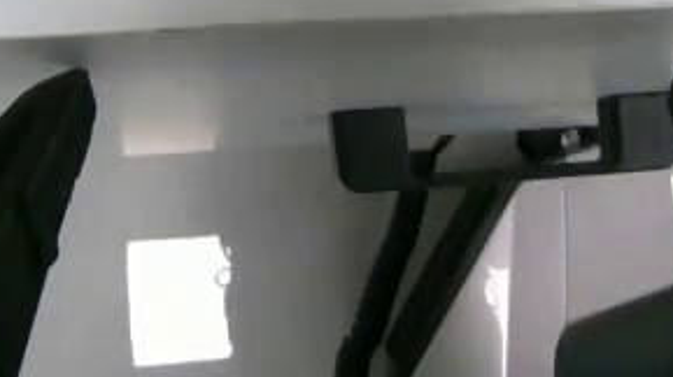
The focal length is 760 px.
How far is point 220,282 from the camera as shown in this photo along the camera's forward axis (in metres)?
0.619

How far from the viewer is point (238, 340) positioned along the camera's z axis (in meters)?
0.629

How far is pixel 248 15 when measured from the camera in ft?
0.370

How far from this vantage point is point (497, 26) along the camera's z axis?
125mm

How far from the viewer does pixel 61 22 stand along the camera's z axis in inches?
4.42

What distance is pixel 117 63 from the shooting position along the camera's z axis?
0.428ft

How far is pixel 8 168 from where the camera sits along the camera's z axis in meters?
0.103

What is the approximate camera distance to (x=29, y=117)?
0.361 ft
